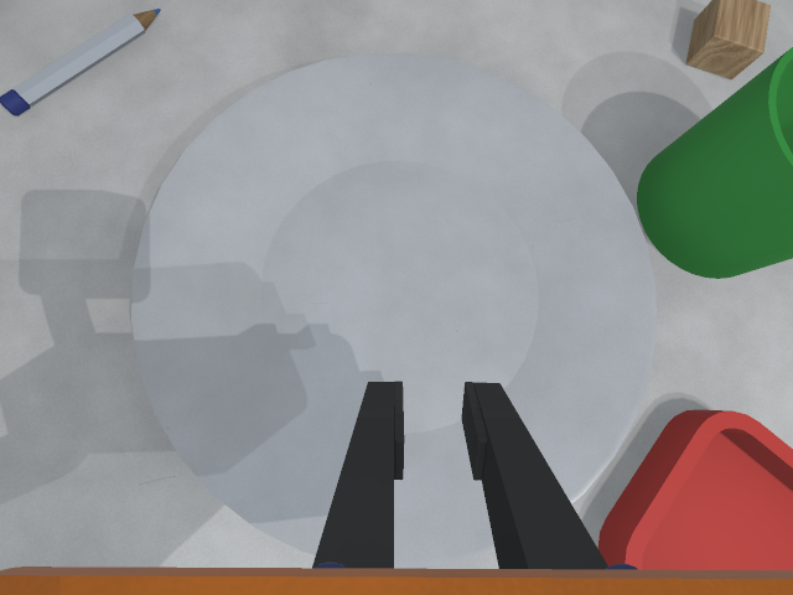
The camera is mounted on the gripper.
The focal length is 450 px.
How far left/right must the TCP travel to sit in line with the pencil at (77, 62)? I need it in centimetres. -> 16.6cm to the left
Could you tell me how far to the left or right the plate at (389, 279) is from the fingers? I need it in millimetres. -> 12mm to the left
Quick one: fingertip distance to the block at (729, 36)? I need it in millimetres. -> 269mm
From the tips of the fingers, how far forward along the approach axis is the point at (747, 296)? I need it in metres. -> 0.122m
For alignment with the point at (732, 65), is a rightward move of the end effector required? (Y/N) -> Y
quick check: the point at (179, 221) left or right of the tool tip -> left
